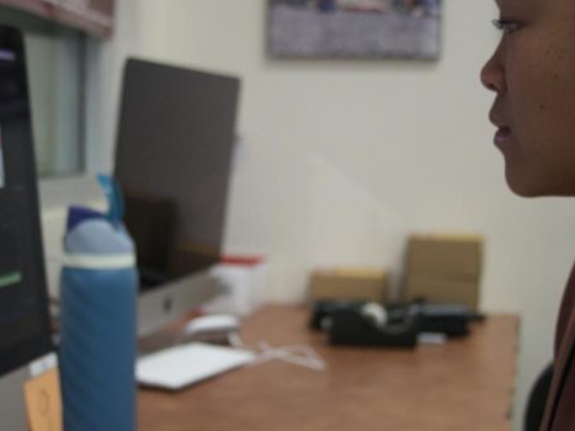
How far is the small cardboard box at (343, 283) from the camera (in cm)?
214.5
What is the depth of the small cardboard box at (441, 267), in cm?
211.1
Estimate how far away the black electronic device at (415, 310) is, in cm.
192.8
